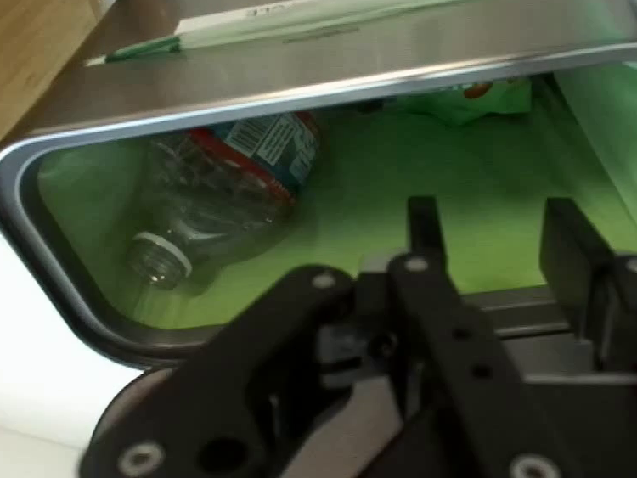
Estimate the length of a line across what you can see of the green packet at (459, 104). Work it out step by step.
Physical size ≈ 6.5 cm
Edges: (414, 113), (531, 92)
Size in pixels = √((531 - 414)² + (113 - 92)²) = 119 px
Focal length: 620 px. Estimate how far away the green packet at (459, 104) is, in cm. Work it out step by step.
Depth = focal length × physical size / size in pixels = 620 × 6.5 / 119 = 33.9 cm
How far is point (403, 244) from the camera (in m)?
0.27
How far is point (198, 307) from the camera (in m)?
0.26
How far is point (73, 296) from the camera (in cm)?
21.6
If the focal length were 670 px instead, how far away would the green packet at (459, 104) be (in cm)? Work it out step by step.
Depth = focal length × physical size / size in pixels = 670 × 6.5 / 119 = 36.6 cm
